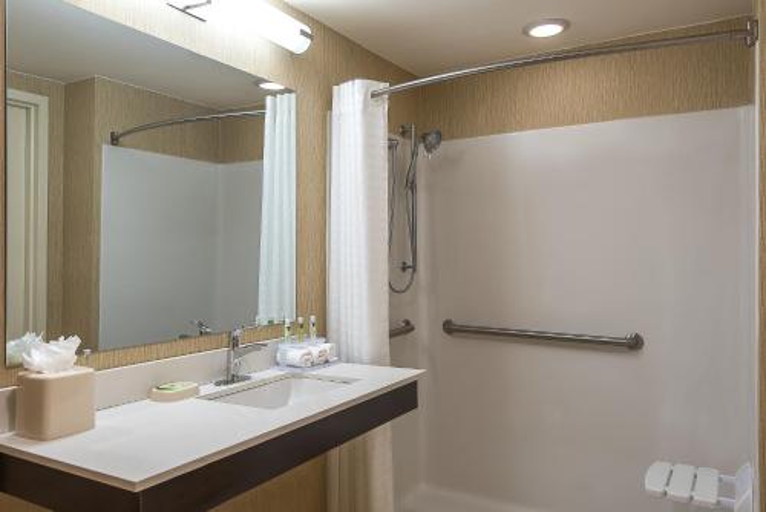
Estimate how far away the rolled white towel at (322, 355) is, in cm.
221.1
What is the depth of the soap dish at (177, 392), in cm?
174.9
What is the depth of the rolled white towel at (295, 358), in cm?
214.5
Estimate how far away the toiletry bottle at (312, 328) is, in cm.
231.5
